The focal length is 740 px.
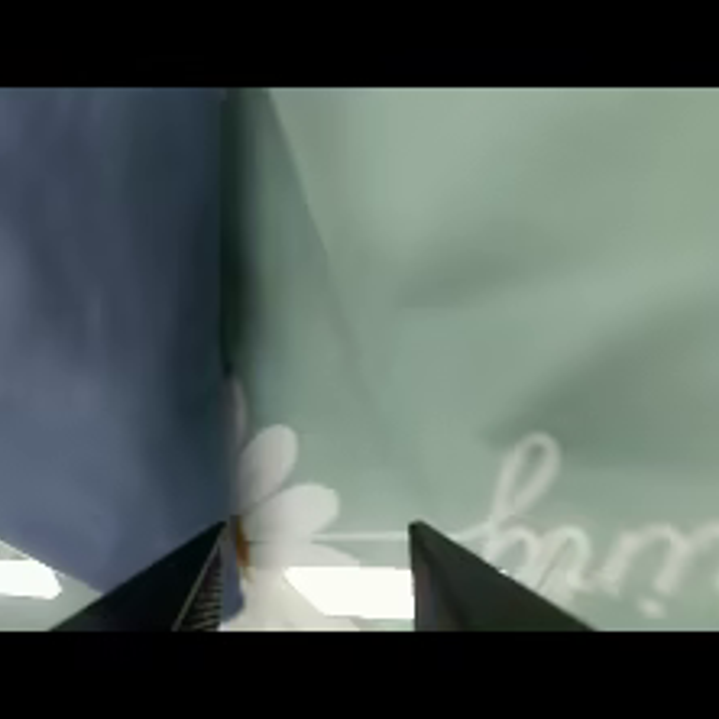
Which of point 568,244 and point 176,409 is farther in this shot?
point 176,409

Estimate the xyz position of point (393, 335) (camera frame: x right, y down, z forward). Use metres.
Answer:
(0.008, -0.006, 0.181)

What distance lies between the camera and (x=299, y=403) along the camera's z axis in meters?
0.205

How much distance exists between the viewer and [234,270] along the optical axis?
0.201 meters

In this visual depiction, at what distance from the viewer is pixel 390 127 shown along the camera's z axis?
0.541 ft

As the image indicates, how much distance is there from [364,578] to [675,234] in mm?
129

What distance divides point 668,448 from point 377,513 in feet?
0.261

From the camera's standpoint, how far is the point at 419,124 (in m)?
0.161

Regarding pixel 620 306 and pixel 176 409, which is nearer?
pixel 620 306

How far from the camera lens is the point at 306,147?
177 mm

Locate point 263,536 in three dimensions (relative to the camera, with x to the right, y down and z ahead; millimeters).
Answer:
(-31, 57, 235)

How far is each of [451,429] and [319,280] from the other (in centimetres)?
5.0

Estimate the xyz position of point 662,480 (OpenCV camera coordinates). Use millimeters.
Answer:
(64, 26, 160)

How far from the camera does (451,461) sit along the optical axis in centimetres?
18.5

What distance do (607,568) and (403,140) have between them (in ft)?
0.354

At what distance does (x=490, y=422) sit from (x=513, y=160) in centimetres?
5.9

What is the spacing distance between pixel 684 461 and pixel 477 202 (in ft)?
0.225

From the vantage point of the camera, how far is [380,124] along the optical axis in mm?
166

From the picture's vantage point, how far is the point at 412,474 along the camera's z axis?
193 millimetres

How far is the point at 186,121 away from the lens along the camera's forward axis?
0.603 ft
